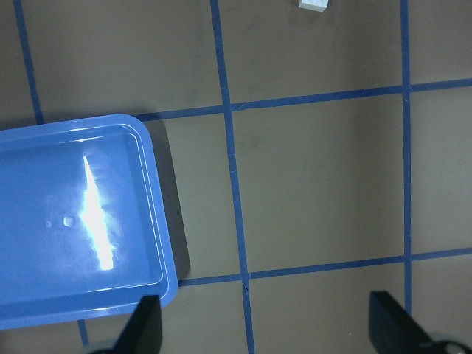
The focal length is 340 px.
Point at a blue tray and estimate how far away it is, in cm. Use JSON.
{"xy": [85, 250], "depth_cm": 48.1}
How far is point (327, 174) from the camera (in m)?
0.47
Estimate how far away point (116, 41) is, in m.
0.43
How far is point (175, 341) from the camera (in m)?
0.51
